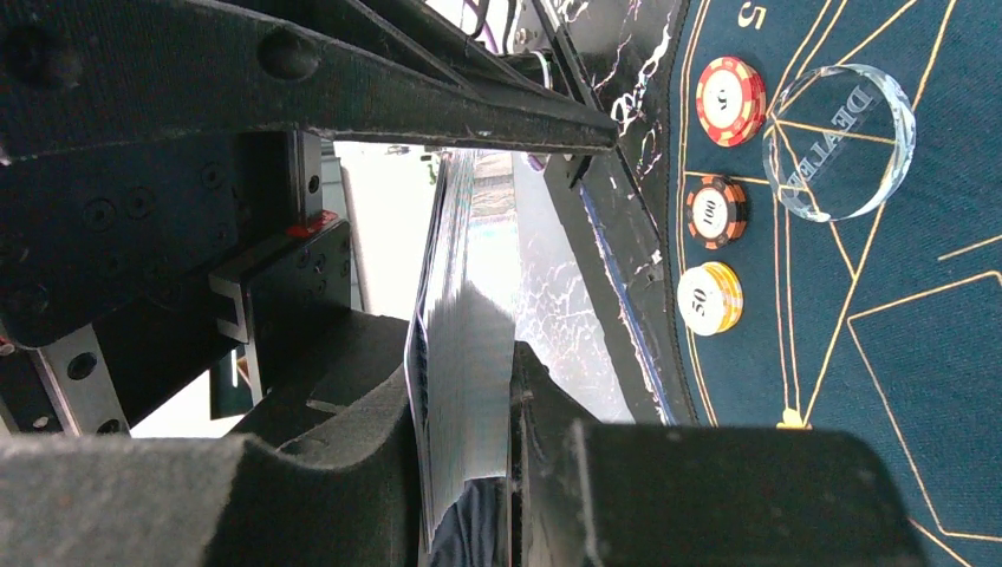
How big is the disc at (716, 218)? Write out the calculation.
Real size ≈ 3.9 cm
Opposite edges: (716, 176), (716, 248)
Size in pixels = 248 − 176 = 72 px
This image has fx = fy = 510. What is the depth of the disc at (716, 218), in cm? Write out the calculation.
Depth = focal length × real size ÷ size in pixels = 510 × 3.9 ÷ 72 = 27.6 cm
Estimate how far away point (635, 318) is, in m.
0.41
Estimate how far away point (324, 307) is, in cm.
17.6
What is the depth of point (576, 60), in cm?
44.1
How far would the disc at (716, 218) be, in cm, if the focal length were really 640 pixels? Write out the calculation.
Depth = focal length × real size ÷ size in pixels = 640 × 3.9 ÷ 72 = 34.7 cm
